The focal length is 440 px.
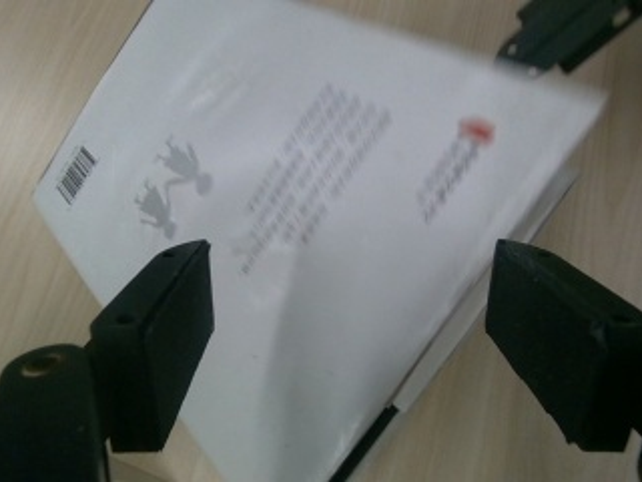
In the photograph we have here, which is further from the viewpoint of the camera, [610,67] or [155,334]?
[610,67]

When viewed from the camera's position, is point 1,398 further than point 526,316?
No

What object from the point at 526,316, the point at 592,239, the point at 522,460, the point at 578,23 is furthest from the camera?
the point at 592,239

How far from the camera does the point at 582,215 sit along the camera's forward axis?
0.216 metres

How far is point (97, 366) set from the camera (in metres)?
0.067

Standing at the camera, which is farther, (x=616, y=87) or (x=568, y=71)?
(x=616, y=87)

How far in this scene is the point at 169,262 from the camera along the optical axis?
0.087 meters

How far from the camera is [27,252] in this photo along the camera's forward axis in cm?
26.0

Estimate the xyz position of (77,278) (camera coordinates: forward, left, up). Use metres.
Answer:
(0.249, 0.142, -0.022)

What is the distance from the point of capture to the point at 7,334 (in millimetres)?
245

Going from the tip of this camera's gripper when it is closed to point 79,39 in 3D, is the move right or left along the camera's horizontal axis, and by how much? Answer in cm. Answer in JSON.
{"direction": "left", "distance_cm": 18.1}

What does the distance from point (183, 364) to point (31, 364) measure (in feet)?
0.086

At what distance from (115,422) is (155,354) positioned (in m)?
0.013

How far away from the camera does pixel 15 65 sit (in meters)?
0.311

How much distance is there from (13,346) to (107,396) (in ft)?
0.746

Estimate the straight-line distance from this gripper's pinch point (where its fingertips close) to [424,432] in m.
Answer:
0.122

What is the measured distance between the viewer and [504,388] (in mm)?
198

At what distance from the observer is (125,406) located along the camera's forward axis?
2.71 inches

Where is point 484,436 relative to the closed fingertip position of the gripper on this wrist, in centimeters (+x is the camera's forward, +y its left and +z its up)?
(8.0, -6.6, -7.9)

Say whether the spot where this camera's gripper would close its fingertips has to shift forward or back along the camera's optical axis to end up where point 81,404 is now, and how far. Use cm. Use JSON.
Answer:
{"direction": "back", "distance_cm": 5.9}

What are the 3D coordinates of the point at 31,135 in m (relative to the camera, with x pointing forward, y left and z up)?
(0.288, 0.196, 0.071)

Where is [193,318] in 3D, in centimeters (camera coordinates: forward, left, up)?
(8.8, 2.6, -1.6)

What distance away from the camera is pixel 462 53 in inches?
9.99

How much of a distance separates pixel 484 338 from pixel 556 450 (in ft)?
0.176

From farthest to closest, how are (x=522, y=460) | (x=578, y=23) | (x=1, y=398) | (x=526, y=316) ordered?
1. (x=522, y=460)
2. (x=578, y=23)
3. (x=526, y=316)
4. (x=1, y=398)

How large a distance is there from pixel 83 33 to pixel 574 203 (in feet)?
1.111
